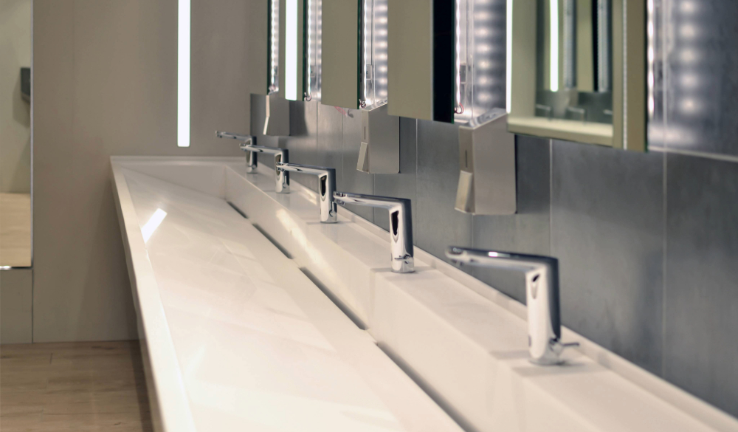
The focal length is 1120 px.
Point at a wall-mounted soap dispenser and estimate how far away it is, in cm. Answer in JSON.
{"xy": [486, 166], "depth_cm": 227.8}
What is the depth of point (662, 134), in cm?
183.0
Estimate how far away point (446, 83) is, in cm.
237.5
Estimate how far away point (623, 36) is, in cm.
170.9
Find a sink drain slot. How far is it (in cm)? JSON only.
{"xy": [335, 299], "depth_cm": 287.1}
